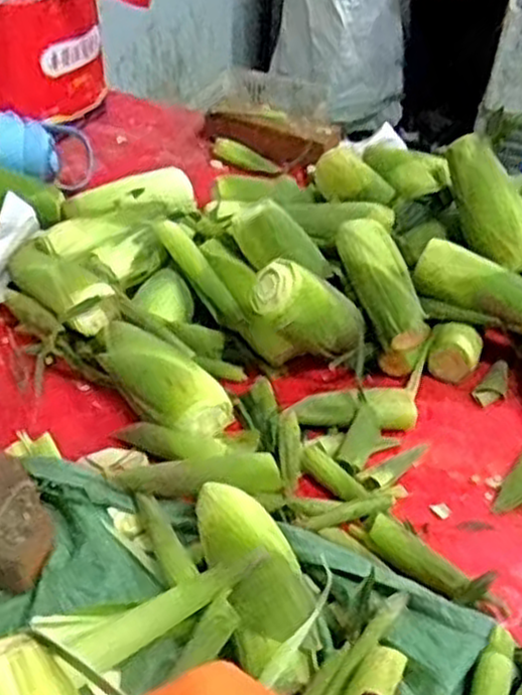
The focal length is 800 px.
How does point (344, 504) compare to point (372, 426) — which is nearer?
point (344, 504)

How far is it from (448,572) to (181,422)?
1.006 feet

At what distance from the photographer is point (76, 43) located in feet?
4.293

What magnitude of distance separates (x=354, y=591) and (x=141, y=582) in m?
0.192

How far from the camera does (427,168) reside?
1.311 meters

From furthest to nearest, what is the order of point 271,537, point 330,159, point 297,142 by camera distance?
1. point 297,142
2. point 330,159
3. point 271,537

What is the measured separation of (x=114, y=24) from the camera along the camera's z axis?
2.229m

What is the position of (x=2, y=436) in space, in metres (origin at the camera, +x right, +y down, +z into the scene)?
(-0.273, 0.095, 0.843)

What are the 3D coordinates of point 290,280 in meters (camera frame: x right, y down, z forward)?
(0.032, -0.071, 0.869)

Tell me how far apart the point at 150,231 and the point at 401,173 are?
46.1cm

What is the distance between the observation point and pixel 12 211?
103.6cm

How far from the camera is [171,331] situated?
932 mm

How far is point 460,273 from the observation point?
0.968 metres

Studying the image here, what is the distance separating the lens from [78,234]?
1.034m

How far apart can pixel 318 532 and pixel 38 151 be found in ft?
2.510

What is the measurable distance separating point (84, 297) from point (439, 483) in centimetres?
45.1

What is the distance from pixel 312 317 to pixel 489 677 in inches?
16.84

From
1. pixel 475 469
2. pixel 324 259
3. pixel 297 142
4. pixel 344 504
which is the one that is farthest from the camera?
pixel 297 142

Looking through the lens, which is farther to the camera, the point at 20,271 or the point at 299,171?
the point at 299,171

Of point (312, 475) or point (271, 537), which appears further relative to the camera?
point (312, 475)

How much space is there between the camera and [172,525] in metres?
0.761

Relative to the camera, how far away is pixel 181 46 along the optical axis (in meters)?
2.625

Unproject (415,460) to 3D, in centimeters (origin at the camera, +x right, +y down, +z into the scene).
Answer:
(17.0, 12.5, 86.3)
